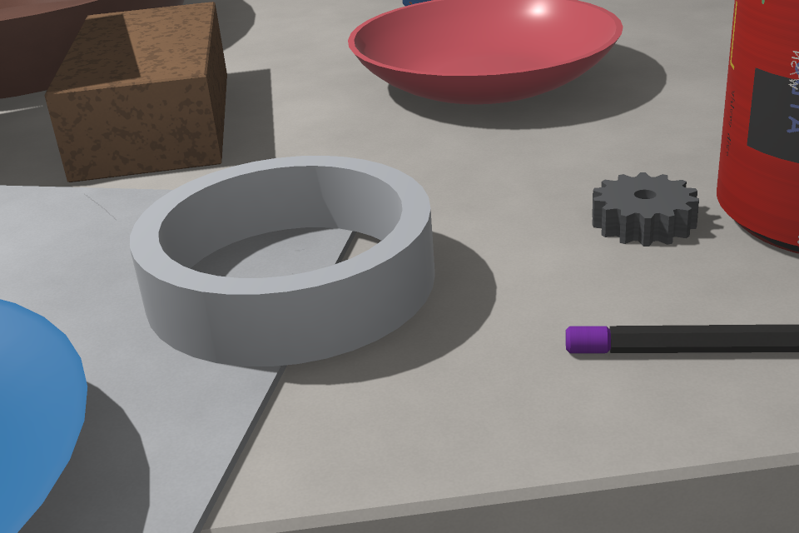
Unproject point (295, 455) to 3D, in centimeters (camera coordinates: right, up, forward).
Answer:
(-2.6, -4.8, 24.8)

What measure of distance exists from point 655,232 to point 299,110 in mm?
200

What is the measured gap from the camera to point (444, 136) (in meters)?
0.42

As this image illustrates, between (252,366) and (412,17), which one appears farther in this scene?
(412,17)

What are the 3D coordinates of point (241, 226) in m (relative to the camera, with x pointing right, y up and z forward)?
(-0.055, 0.014, 0.344)

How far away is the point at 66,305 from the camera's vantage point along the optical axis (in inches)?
12.42

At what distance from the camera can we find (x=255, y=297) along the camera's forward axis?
266 mm

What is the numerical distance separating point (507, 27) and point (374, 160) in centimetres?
14.9

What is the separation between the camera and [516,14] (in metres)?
0.51

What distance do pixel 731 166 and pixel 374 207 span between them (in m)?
0.12

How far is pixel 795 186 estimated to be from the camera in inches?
11.80

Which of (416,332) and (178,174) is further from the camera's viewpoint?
(178,174)

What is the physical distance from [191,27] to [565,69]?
6.88 inches

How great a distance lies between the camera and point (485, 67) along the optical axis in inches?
19.06

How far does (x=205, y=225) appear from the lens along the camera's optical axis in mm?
333

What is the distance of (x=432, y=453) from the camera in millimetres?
244

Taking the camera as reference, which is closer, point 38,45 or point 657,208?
point 657,208
